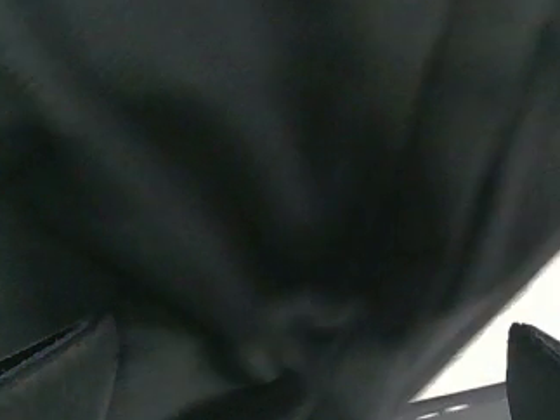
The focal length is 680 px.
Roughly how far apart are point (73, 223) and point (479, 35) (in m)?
0.094

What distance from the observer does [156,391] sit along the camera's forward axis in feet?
0.553

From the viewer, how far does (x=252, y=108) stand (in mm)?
140

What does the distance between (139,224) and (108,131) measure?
0.82 inches

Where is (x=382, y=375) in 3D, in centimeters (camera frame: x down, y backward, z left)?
(4.6, -18.5, -2.8)

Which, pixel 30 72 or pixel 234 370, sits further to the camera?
pixel 234 370

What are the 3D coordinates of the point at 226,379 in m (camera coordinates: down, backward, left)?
(0.044, -0.174, 0.014)

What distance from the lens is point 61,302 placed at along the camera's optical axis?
0.149 metres

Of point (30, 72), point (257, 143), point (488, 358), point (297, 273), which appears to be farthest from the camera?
point (488, 358)

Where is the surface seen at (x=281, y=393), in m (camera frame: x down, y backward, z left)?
(0.049, -0.180, -0.001)

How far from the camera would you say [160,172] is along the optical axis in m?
0.138

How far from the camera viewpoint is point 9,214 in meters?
0.140

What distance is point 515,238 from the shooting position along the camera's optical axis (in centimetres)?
17.4

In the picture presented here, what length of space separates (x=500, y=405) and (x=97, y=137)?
0.169 metres

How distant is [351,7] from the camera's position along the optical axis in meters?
0.133

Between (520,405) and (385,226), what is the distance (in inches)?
2.18

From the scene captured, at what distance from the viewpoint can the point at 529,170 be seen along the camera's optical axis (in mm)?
165

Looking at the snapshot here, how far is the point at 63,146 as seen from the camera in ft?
0.429

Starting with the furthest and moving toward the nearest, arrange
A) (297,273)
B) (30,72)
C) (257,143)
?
(297,273), (257,143), (30,72)

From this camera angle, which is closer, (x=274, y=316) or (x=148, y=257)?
(x=148, y=257)

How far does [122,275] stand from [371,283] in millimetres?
62

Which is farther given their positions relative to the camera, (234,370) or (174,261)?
(234,370)

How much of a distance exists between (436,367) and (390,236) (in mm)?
55
